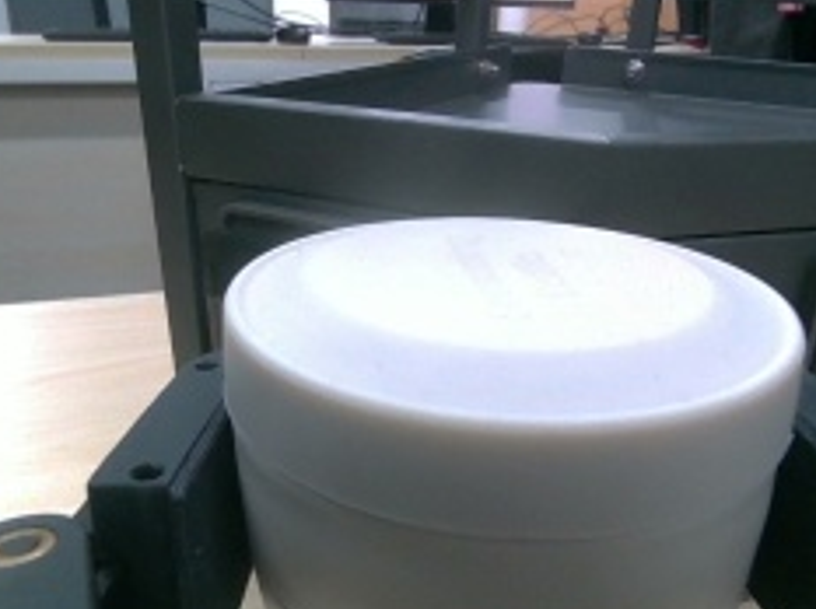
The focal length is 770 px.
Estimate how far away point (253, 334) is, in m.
0.07
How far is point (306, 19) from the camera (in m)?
1.80
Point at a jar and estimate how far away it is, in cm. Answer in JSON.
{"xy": [513, 453], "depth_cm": 6.1}
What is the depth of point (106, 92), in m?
1.36
